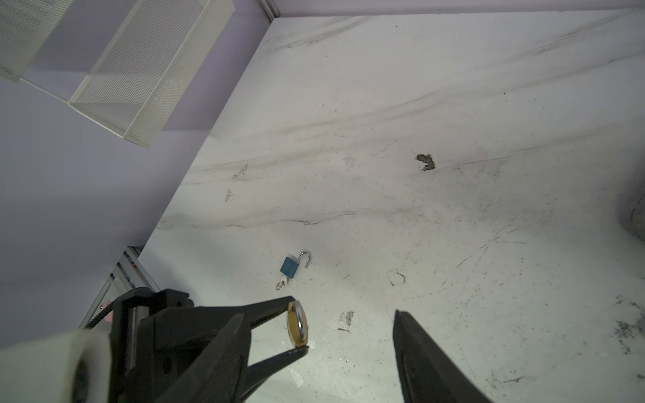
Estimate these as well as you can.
Checking the spot at pixel [214, 329] against the spot at pixel [77, 154], the one with less depth is the spot at pixel [214, 329].
Checking the spot at pixel [434, 87] against the spot at pixel [286, 61], the one with less depth is the spot at pixel [434, 87].
Checking the spot at pixel [365, 194] against the spot at pixel [140, 307], the one with less depth is the spot at pixel [140, 307].
The camera is separated from the spot at pixel [516, 216] by 28 centimetres.
The spot at pixel [434, 87] and the spot at pixel [214, 329] are 43 centimetres apart.
As the crow flies, the spot at pixel [286, 61] to the spot at pixel [365, 194] is 39 centimetres.
